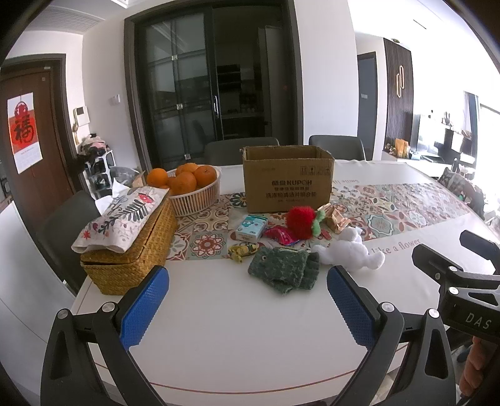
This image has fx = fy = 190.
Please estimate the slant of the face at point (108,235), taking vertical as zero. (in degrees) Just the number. 54
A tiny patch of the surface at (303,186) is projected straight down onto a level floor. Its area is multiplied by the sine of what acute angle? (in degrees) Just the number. 1
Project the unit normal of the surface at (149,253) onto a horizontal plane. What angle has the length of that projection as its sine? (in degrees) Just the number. 87
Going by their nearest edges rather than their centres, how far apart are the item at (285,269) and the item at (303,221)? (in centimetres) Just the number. 6.1
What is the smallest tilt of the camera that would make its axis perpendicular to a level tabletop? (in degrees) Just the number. 60
